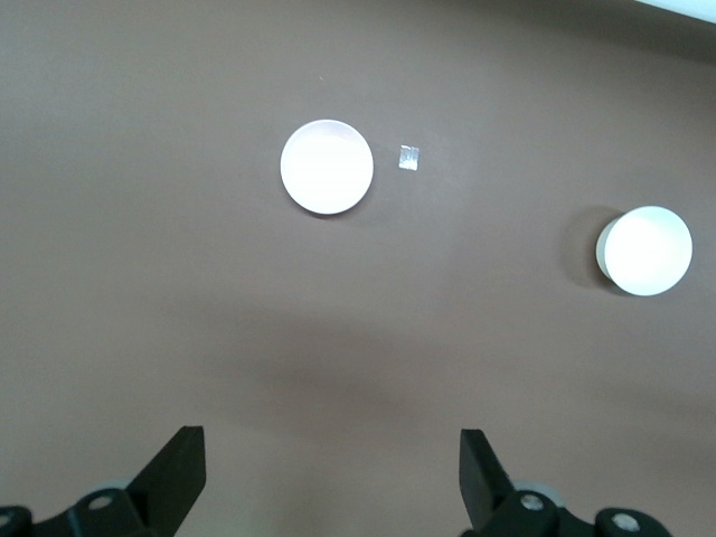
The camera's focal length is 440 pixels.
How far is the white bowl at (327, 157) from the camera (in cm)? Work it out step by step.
Physical size ≈ 12.4 cm
Edge pixels: (327, 120), (327, 214)
Apparent size = 214 - 120 = 94 px
Distance from the camera = focal length · physical size / apparent size = 440 · 12.4 / 94 = 58.0 cm
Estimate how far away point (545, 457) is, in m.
0.651
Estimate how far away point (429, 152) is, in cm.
60.2
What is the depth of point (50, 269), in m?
0.615
